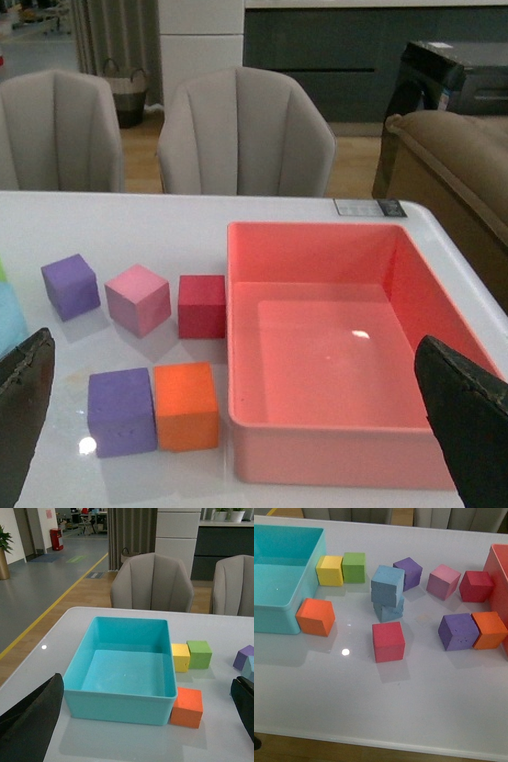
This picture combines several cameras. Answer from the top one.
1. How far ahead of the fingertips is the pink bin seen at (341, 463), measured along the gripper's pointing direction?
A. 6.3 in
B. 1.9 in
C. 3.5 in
A
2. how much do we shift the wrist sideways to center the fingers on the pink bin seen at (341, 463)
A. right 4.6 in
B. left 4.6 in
A
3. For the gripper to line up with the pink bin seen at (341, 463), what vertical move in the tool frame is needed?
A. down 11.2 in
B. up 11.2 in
A
